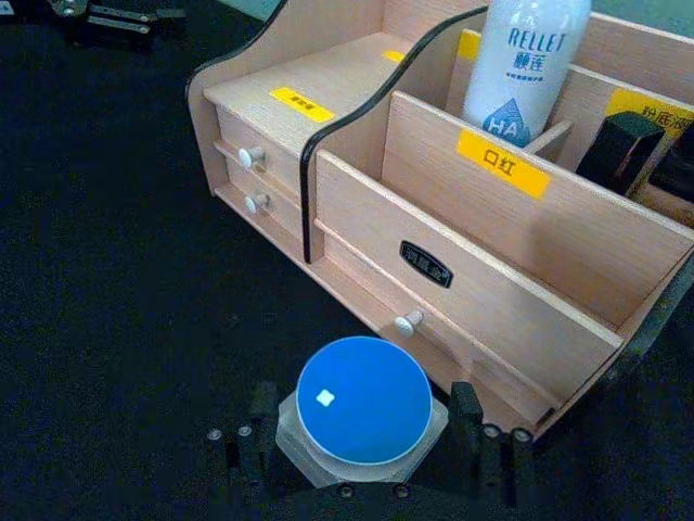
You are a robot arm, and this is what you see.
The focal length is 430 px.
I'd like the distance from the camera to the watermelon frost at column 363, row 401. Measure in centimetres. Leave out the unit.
16.6
